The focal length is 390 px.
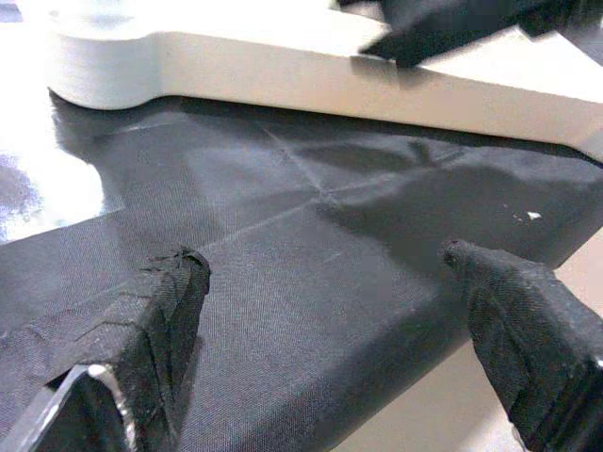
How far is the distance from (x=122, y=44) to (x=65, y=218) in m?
0.10

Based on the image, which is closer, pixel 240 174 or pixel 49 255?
pixel 49 255

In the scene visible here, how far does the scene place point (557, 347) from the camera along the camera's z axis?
6.5cm

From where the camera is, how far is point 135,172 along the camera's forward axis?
20.2 centimetres

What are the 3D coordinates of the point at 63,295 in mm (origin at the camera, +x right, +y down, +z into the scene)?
(-92, 26, 146)

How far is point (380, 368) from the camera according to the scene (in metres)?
0.17

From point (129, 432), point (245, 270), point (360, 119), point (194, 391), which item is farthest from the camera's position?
point (360, 119)

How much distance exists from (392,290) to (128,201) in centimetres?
13.8

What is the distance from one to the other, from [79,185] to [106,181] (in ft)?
0.04

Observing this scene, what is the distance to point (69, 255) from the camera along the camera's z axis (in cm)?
15.8

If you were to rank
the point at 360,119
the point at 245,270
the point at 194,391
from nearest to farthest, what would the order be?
the point at 194,391, the point at 245,270, the point at 360,119

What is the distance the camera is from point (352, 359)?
0.531 feet

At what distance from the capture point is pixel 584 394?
6.0 cm

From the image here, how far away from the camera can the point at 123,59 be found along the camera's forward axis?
20.2cm

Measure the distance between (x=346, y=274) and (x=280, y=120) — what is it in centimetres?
12.1

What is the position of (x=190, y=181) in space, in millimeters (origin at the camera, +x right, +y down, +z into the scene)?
(-61, -26, 207)

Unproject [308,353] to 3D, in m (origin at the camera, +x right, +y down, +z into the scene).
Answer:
(0.003, 0.052, 0.158)

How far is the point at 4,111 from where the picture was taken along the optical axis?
20.9cm

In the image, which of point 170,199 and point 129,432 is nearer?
point 129,432

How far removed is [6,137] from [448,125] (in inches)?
11.07

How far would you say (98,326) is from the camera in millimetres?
67
